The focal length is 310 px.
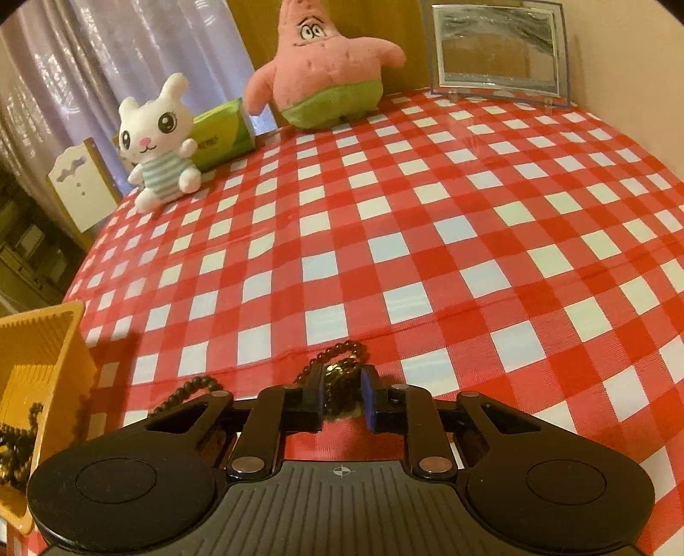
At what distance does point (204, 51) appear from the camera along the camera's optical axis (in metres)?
0.96

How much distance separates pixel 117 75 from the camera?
2.981ft

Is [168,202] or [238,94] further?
[238,94]

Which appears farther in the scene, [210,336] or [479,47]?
[479,47]

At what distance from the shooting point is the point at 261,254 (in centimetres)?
28.1

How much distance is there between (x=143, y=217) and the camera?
1.408ft

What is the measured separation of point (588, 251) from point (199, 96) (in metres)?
1.48

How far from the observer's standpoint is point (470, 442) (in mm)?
69

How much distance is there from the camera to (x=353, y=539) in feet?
0.13

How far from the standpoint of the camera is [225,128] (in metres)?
0.42

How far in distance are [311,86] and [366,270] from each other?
29.2 cm

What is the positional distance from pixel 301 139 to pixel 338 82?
0.11m

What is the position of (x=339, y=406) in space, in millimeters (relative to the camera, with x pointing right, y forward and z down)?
(-1, 164, 59)

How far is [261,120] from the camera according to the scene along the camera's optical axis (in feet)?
1.62

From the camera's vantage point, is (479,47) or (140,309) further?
(479,47)

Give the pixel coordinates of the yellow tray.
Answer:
[39, 359]

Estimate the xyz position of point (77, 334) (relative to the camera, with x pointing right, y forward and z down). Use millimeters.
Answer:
(-227, 205, 33)

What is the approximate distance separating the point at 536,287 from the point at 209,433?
0.20 metres

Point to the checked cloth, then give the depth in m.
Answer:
[428, 240], 0.235 m
